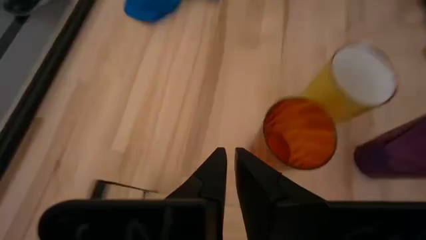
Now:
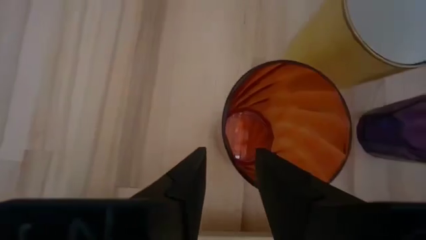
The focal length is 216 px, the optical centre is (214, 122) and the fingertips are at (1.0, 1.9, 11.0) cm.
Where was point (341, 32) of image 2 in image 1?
[332, 85]
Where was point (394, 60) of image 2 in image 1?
[367, 101]
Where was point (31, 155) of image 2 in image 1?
[130, 149]
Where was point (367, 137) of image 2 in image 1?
[362, 161]
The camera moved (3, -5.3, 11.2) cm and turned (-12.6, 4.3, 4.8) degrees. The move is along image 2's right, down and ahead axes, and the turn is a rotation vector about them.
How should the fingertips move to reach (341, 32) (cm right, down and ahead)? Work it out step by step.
In image 1: (332, 85)
Lens distortion: small
Corrected for the turn = (332, 85) rotated by (12.6, -4.3, -4.8) degrees = (313, 26)
Parallax in x = 313 - 341 = -28 px
Pixels from centre = 313 - 214 = 99 px
Depth = (focal length * move right - pixels from centre * move ahead) / parallax = (216 * 3 - 99 * 11.2) / (-28) = (648 - 1108.8) / (-28) = -460.8 / (-28) = 16.5 cm
Right of the camera = (x - centre x) * depth / focal length = (341 - 214) * 16.5 / 216 = 9.7 cm
Down from the camera = (y - centre y) * depth / focal length = (32 - 122) * 16.5 / 216 = -6.9 cm
From the fingertips = (right, down, depth) - fingertips = (9.7, -6.9, 16.5) - (1.0, 1.9, 11.0) = (8.7, -8.8, 5.5) cm
Between the fingers? no
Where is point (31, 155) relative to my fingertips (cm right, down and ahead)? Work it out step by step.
In image 1: (130, 149)
Lens distortion: small
Corrected for the turn = (130, 149) rotated by (12.6, -4.3, -4.8) degrees = (112, 109)
Parallax in x = 112 - 31 = 81 px
Pixels from centre = 112 - 214 = -102 px
Depth = (focal length * move right - pixels from centre * move ahead) / parallax = (216 * 3 - (-102) * 11.2) / 81 = (648 - (-1142.4)) / 81 = 1790.4 / 81 = 22.1 cm
Right of the camera ≈ -19.0 cm
Down from the camera ≈ 3.4 cm
From the fingertips = (right, down, depth) - fingertips = (-19.0, 3.4, 22.1) - (1.0, 1.9, 11.0) = (-20.0, 1.5, 11.1) cm
Between the fingers? no
